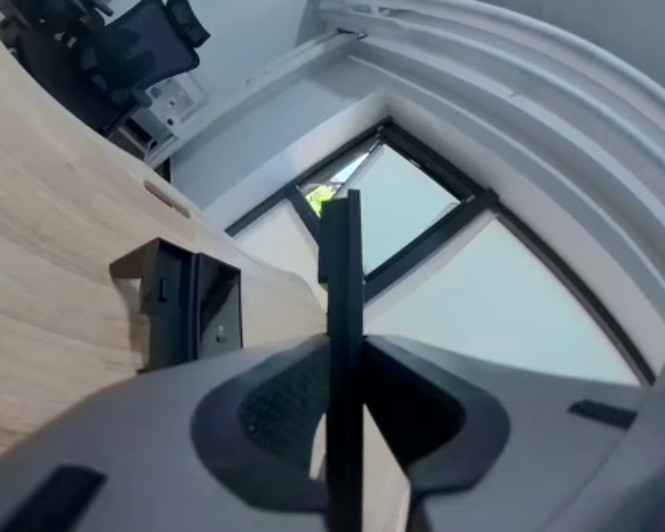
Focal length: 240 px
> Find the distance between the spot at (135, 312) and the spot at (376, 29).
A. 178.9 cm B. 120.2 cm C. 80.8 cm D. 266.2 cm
A. 178.9 cm
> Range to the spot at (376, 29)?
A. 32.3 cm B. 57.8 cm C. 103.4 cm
C. 103.4 cm
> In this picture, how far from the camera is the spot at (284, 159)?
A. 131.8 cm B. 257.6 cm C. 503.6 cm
A. 131.8 cm
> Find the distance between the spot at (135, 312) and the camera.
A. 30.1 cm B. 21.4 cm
B. 21.4 cm
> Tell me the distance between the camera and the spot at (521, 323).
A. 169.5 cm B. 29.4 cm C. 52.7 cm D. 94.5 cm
D. 94.5 cm
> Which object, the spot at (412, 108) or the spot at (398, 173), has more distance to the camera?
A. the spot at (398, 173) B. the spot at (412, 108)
A. the spot at (398, 173)
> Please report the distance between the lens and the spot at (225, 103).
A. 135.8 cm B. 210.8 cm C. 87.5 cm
A. 135.8 cm
